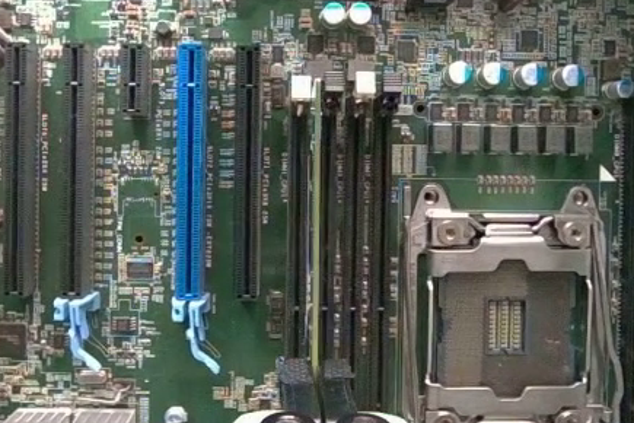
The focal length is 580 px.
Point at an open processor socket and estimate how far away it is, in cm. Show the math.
Position in the image: (506, 317)
Endpoints: (402, 321), (610, 325)
Apparent size = sqrt((610 - 402)^2 + (325 - 321)^2) = 208 px
Real size: about 7.9 cm
Distance = focal length * real size / apparent size = 580 * 7.9 / 208 = 22.0 cm
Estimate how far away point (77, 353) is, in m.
0.194
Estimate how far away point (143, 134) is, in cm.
21.2
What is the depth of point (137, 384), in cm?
21.1
